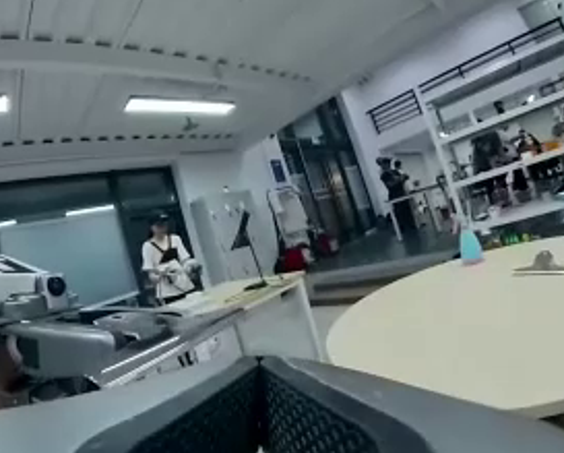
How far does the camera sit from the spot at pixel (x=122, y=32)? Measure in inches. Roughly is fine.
75 in.
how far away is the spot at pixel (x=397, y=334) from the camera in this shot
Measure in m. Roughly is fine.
0.77 m.
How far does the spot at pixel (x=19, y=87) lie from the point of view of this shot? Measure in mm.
1994 mm.
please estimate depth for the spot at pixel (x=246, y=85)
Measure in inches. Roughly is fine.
122 in.
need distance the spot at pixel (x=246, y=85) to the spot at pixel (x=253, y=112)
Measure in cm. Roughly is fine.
117 cm.
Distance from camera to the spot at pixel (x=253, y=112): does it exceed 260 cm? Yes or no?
Yes.
